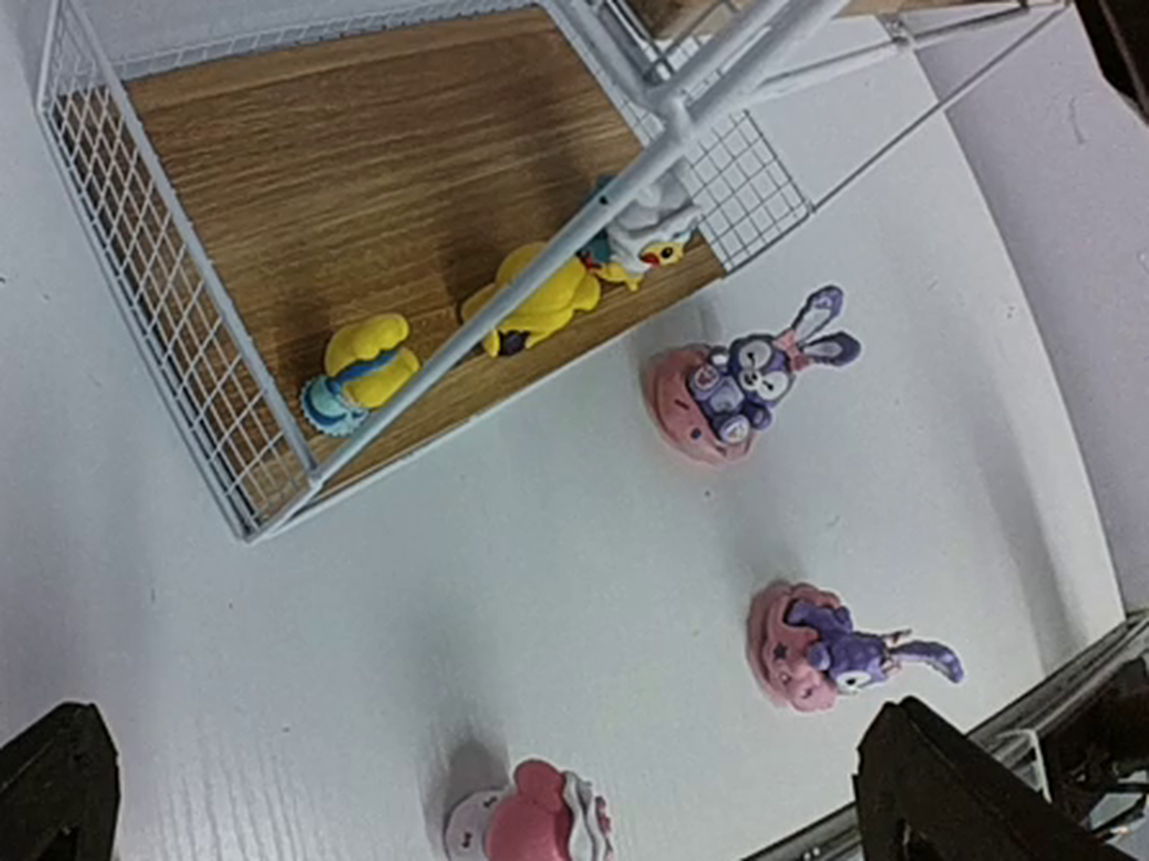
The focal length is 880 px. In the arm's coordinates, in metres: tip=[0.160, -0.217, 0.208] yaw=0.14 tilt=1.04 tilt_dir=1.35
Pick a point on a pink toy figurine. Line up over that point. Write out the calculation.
Pink toy figurine: pixel (534, 839)
Spot straight below the gripper: (161, 741)
Error right in the picture ≈ 0.111 m
Error up in the picture ≈ -0.027 m
Picture right, in the arm's axes = (cos(yaw), sin(yaw)) = (cos(0.14), sin(0.14)) = (0.990, 0.140)
Picture up, in the arm's axes = (-sin(yaw), cos(yaw)) = (-0.140, 0.990)
Move = error right × picture right + error up × picture up = 0.111 × (0.990, 0.140) + (-0.027) × (-0.140, 0.990) = (0.114, -0.011) m
New position = tip + move = (0.160, -0.217) + (0.114, -0.011) = (0.274, -0.228) m
Length of the move = √(0.114² + (-0.011)²) = 0.115 m
Lined up before moving (within 0.02 m)? 0.115 ≥ 0.02, so no
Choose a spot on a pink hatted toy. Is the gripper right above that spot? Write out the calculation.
Pink hatted toy: pixel (712, 395)
Spot straight below the gripper: (161, 741)
Error right in the picture ≈ 0.227 m
Error up in the picture ≈ 0.164 m
Picture right, in the arm's axes = (cos(yaw), sin(yaw)) = (cos(0.14), sin(0.14)) = (0.990, 0.140)
Picture up, in the arm's axes = (-sin(yaw), cos(yaw)) = (-0.140, 0.990)
Move = error right × picture right + error up × picture up = 0.227 × (0.990, 0.140) + 0.164 × (-0.140, 0.990) = (0.202, 0.194) m
New position = tip + move = (0.160, -0.217) + (0.202, 0.194) = (0.362, -0.023) m
Length of the move = √(0.202² + 0.194²) = 0.280 m
Lined up (within 0.02 m)? 0.280 ≥ 0.02, so no
